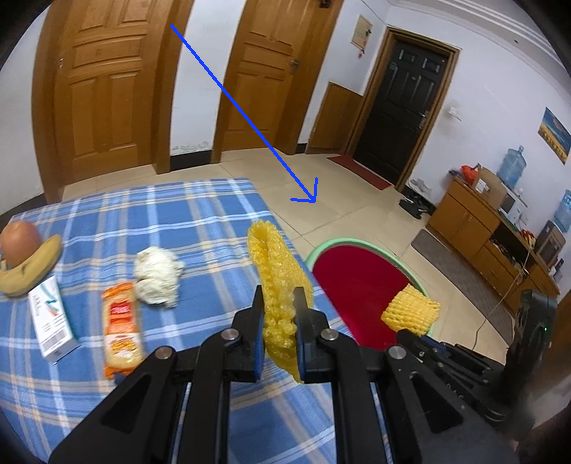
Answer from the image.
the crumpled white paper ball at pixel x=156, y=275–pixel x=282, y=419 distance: 17.7 cm
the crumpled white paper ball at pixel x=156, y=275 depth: 18.1 cm
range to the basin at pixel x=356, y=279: 44.9 cm
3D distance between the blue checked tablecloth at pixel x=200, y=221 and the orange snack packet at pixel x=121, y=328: 19.1 cm
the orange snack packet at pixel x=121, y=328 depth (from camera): 14.4 cm
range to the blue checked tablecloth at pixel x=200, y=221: 30.3 cm
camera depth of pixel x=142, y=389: 4.5 cm
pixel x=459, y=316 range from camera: 104.2 cm
